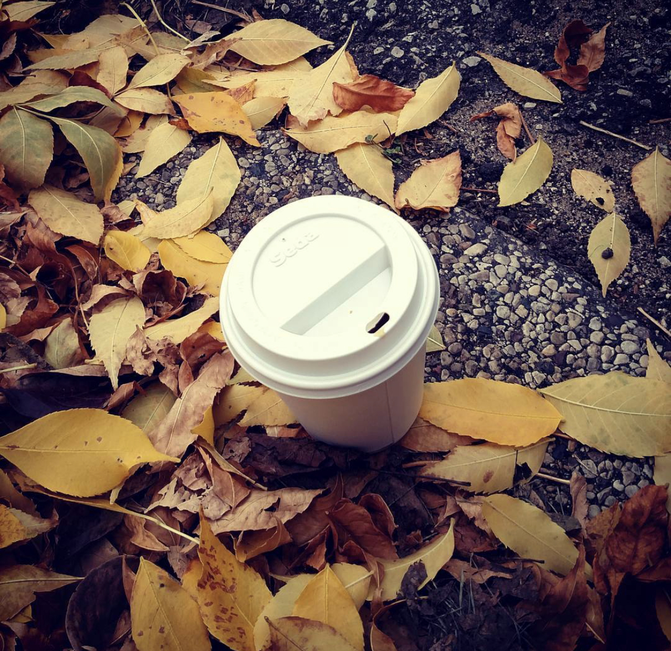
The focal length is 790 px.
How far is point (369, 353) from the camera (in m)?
0.327
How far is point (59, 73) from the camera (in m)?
0.518
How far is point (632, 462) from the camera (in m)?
0.399
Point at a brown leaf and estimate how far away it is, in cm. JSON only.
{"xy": [371, 94], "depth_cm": 48.7}
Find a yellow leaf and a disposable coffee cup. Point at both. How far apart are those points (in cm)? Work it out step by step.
Yellow leaf: at (489, 411), depth ≈ 40.3 cm
Disposable coffee cup: at (335, 316), depth ≈ 34.0 cm
Difference across the image ≈ 9.2 cm
Depth difference = 40.3 − 34.0 = 6.3 cm
Straight-line distance = √(difference across the image² + depth difference²) = √(9.2² + 6.3²) = 11.2 cm
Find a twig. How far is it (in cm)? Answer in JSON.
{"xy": [615, 135], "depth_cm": 48.0}
